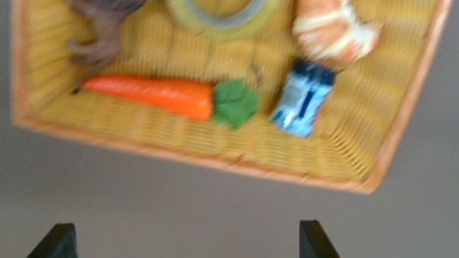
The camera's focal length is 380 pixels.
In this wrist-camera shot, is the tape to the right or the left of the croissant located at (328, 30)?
left

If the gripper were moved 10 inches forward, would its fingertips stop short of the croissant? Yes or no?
no

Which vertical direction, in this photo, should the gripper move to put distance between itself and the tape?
down

